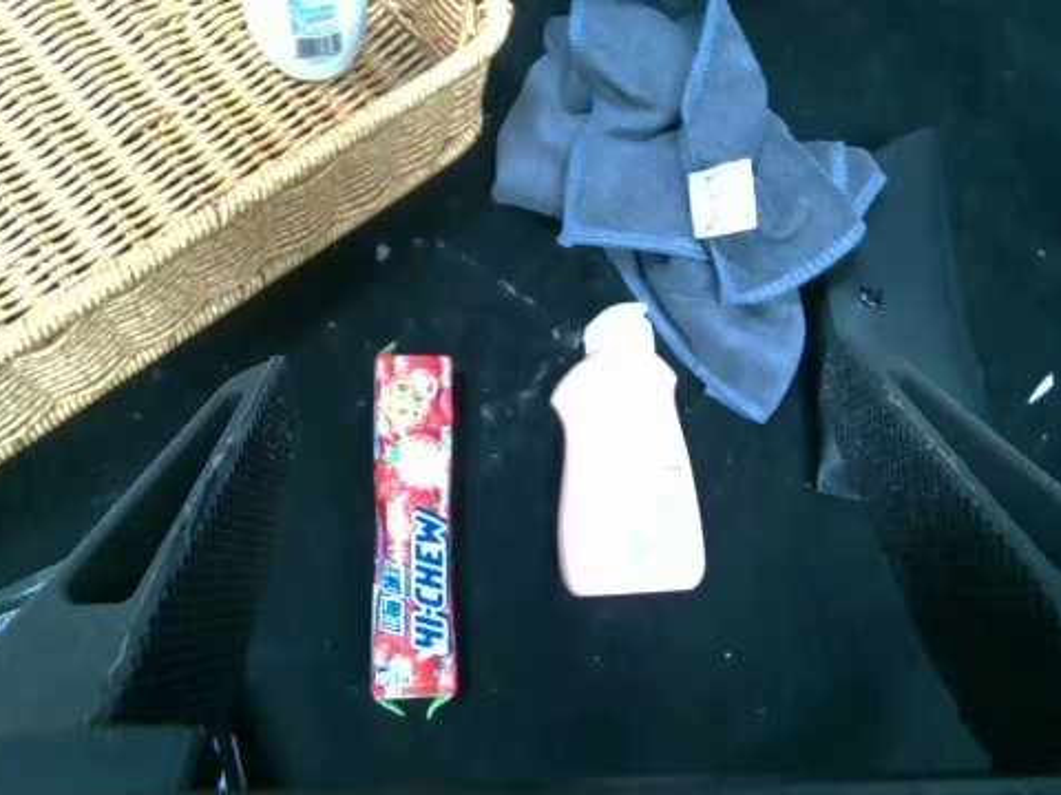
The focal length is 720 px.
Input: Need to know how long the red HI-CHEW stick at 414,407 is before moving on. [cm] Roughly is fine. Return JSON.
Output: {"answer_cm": 12}
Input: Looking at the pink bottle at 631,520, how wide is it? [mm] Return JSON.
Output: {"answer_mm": 45}
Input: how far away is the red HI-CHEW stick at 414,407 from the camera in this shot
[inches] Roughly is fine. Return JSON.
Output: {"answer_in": 11}
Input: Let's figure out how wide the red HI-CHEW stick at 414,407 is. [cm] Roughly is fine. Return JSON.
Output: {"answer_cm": 3}
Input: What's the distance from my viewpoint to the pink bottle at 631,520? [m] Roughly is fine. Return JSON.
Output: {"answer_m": 0.26}
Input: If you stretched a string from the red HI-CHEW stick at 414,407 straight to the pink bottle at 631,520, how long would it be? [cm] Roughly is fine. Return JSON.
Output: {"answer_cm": 9}
